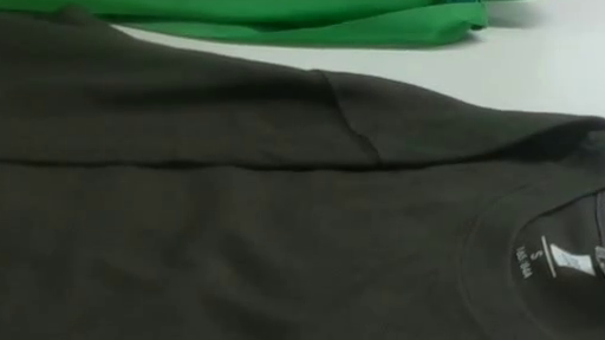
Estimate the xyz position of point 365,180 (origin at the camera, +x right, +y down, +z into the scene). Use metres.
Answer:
(0.028, 0.004, 0.479)

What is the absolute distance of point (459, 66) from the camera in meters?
0.593

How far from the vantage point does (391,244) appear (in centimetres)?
43.5

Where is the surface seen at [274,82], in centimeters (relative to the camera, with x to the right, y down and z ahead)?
(-1.4, -4.4, 54.8)

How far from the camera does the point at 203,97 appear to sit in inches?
21.41

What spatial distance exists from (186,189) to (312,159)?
6.1 centimetres

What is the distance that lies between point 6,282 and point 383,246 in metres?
0.143

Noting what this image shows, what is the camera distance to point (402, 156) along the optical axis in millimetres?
495

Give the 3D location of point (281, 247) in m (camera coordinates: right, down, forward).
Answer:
(-0.008, 0.031, 0.430)

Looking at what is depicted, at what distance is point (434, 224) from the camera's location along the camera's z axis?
0.448 meters

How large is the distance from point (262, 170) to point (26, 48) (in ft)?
0.542

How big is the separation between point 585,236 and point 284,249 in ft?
0.418

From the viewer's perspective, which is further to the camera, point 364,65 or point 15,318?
point 364,65

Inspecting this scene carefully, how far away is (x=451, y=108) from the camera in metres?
0.535

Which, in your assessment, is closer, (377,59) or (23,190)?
(23,190)

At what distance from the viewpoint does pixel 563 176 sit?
0.485 metres

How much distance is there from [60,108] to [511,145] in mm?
214

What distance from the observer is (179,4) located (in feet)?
2.051

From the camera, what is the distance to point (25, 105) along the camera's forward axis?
1.727 ft

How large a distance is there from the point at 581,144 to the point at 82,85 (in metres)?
0.245
